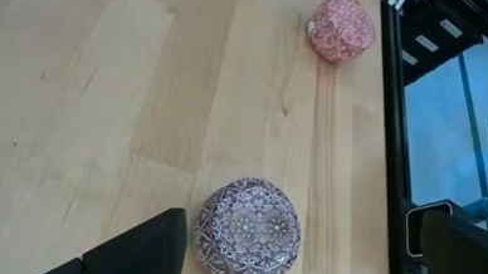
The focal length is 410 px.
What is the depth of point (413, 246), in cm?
35.2
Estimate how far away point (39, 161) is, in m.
0.225
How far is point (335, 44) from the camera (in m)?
0.384
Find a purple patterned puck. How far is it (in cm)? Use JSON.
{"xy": [248, 231], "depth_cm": 23.8}
